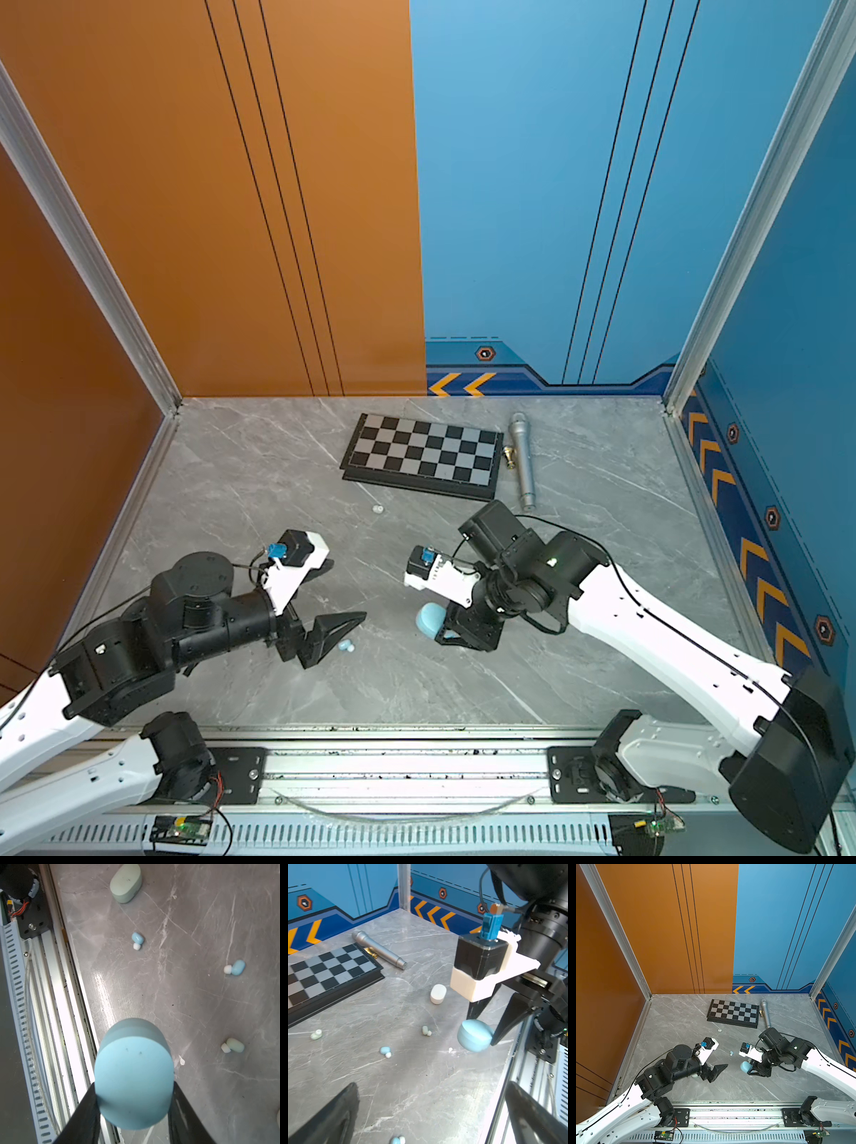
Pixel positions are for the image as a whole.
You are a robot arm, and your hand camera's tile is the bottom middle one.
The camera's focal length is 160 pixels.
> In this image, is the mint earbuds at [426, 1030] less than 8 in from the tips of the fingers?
No
